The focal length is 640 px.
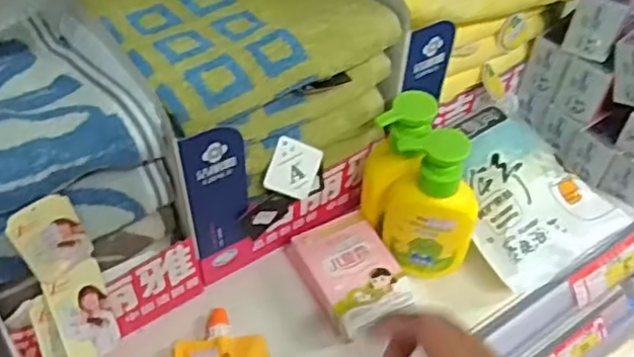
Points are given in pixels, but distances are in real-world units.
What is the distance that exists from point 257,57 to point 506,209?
0.803 feet

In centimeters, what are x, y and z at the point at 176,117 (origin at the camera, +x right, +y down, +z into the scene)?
(-9.1, -3.9, 40.8)

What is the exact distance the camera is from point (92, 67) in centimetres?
43.2

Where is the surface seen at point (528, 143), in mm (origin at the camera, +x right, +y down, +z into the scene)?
(183, -31, 573)

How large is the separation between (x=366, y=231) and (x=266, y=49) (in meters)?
0.187

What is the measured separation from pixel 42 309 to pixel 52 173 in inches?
4.52

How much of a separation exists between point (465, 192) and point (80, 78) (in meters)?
0.291

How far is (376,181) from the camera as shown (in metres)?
0.523

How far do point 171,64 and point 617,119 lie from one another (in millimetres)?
394

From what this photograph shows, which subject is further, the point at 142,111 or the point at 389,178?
the point at 389,178

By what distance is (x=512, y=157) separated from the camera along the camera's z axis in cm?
55.9

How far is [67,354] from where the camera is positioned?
43.9cm

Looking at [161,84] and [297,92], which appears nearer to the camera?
[161,84]

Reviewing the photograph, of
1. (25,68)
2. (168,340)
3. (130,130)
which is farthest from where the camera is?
(168,340)

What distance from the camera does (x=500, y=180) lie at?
0.543 m

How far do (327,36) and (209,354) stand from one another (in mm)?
255

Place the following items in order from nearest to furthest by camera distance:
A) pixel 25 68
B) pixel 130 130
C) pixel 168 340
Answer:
pixel 130 130 → pixel 25 68 → pixel 168 340

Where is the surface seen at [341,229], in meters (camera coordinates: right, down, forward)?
(0.021, 0.043, 0.544)

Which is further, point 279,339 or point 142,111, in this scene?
point 279,339

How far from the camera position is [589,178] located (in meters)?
0.612

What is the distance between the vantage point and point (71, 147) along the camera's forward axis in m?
0.369

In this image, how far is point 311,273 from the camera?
1.700 feet

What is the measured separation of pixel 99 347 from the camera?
453mm
